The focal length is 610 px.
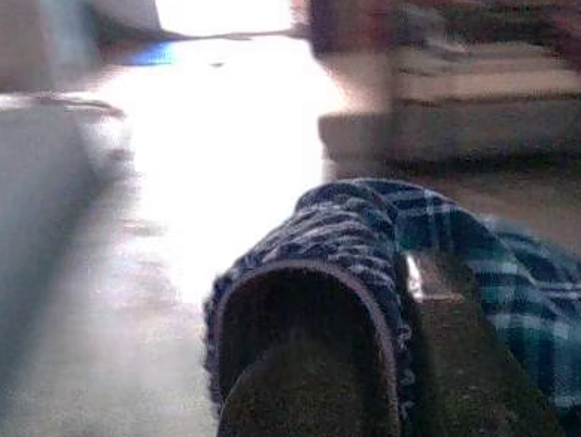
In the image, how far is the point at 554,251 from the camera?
0.399 ft

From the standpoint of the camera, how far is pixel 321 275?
67 millimetres

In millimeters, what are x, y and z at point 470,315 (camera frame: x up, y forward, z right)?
(-11, 69, 21)

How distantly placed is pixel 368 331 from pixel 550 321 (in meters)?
0.05

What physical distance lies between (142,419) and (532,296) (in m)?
0.95

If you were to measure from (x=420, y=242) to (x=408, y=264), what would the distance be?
0.073 ft

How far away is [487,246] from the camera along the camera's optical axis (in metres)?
0.10

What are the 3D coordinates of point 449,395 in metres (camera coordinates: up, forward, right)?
(-0.018, 0.059, 0.016)

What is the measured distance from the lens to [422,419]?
2.37 inches

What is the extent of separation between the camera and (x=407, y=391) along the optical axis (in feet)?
0.21

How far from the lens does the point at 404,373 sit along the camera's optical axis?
0.212 feet

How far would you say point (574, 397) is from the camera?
0.09 metres

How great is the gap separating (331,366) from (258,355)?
0.01 m

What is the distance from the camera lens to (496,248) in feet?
0.34

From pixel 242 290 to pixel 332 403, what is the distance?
0.063 feet

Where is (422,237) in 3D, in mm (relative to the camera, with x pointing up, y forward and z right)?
(-3, 105, 23)

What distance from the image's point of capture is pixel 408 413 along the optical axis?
0.06 meters
